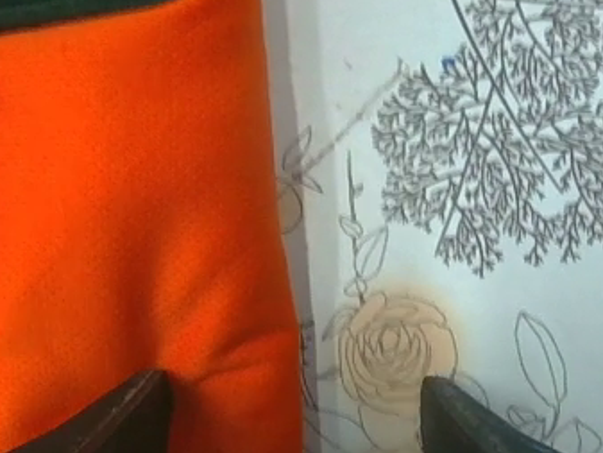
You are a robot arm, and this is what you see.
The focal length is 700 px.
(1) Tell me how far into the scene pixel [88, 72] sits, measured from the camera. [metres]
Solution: Roughly 0.136 m.
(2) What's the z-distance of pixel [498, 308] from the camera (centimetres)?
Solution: Estimated at 14.8 cm.
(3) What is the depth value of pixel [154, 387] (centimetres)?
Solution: About 13.3 cm.
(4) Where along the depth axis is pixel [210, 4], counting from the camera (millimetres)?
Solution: Roughly 141 mm from the viewpoint.
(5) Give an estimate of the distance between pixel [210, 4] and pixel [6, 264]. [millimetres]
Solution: They're about 64 mm apart.
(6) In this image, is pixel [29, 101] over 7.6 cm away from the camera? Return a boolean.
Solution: true
